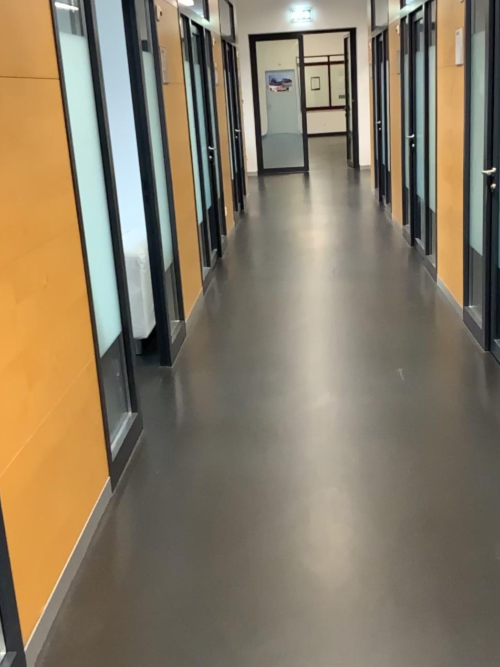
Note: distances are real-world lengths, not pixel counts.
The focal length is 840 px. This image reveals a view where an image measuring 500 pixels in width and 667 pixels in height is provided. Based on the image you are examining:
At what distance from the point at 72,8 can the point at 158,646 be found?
7.31 ft

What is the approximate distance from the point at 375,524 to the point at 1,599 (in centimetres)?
133

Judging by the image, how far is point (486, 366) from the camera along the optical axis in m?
4.41

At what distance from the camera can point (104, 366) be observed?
365 cm

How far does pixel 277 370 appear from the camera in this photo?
15.1 ft

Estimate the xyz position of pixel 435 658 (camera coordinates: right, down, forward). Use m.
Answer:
(0.50, 0.88, 2.25)

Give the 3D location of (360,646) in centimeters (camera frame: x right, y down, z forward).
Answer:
(31, 87, 233)

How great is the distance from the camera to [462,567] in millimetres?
2652

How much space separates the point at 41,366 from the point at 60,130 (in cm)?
84

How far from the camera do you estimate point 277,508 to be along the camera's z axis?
3.13 meters

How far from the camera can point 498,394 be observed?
4.02 m

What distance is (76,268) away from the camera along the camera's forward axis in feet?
9.99

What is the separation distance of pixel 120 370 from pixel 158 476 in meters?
0.63

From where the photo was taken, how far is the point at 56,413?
107 inches

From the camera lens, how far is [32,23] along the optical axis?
254cm

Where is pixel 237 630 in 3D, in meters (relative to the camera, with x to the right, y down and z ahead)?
(-0.03, 0.86, 2.45)
